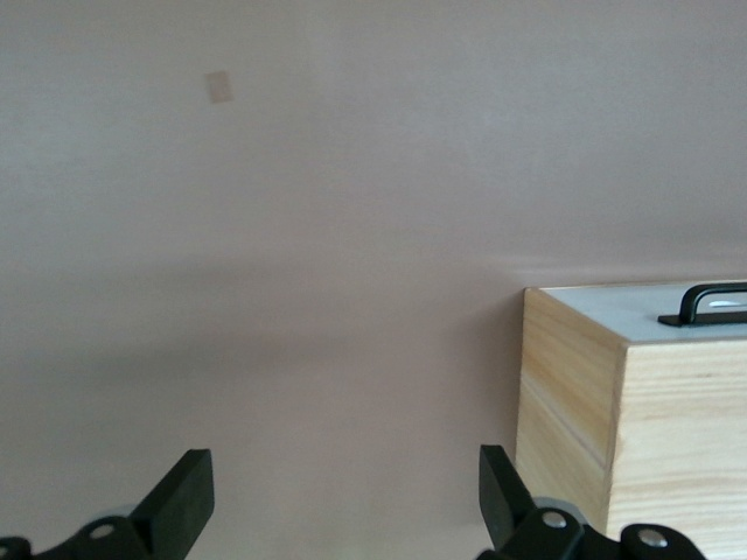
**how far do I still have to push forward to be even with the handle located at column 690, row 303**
Approximately 23.1 centimeters.

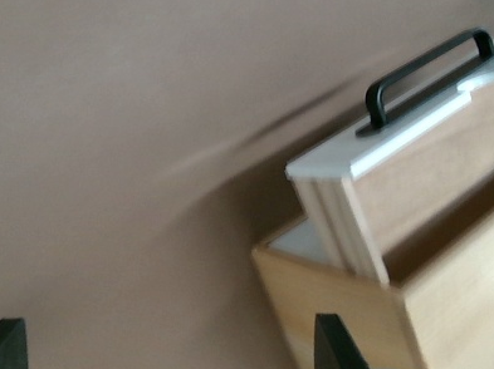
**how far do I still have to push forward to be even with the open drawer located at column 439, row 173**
Approximately 29.5 centimeters.

